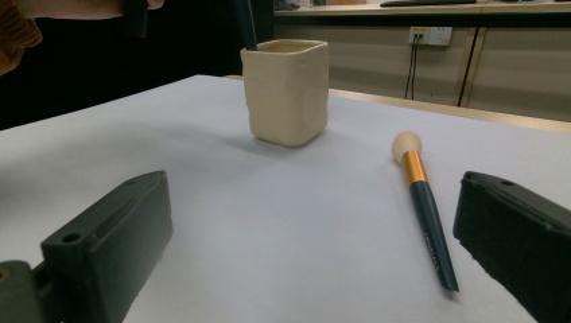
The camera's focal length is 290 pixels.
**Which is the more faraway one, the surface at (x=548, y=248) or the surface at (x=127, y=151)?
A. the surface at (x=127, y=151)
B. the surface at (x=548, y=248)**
A

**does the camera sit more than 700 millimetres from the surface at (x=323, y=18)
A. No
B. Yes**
B

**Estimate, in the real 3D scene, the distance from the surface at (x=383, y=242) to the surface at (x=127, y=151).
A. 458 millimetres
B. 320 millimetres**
B

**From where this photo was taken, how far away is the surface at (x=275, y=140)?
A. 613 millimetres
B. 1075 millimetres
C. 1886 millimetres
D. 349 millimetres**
D

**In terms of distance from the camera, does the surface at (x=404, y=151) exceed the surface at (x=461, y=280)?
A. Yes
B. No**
A

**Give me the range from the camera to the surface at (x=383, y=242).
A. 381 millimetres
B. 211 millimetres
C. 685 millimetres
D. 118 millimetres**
B

